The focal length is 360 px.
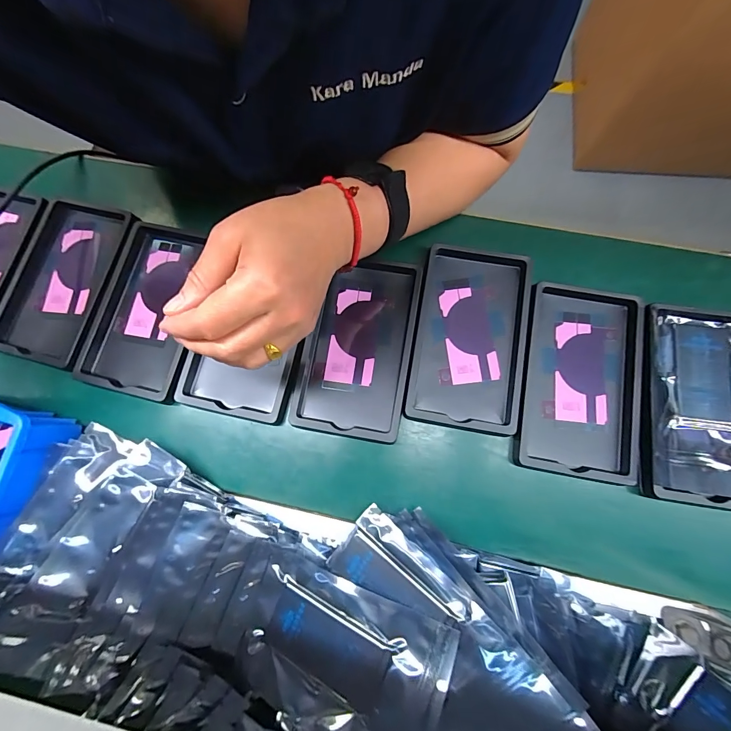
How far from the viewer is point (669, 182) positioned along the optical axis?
1.064 m

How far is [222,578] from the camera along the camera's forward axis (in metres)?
0.269

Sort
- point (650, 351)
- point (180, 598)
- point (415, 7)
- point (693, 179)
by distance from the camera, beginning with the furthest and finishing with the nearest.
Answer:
point (693, 179), point (650, 351), point (180, 598), point (415, 7)

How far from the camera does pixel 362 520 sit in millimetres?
278

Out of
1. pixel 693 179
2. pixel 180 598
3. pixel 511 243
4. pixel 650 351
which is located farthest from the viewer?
pixel 693 179

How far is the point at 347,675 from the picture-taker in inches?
9.66

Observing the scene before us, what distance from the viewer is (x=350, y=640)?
0.251 meters

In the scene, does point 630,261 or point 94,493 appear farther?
point 630,261

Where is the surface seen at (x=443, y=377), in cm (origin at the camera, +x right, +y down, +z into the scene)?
(6.8, 1.1, 31.3)

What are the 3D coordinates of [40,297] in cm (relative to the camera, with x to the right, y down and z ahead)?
(-31.9, -6.7, 35.2)

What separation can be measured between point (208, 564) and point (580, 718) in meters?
0.256

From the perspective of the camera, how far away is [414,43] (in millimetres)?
207

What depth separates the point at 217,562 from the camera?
26.8cm

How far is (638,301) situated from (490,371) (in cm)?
13.7

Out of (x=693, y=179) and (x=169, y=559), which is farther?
(x=693, y=179)

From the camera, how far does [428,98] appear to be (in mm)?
246

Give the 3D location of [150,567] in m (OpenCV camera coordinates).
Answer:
(-0.157, 0.147, 0.262)

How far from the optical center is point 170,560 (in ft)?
0.866

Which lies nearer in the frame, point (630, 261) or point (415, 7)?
point (415, 7)

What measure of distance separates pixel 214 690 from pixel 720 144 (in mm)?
1298

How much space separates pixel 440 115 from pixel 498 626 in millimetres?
354

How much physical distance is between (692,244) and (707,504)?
975 mm

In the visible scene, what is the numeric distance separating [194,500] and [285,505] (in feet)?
0.229
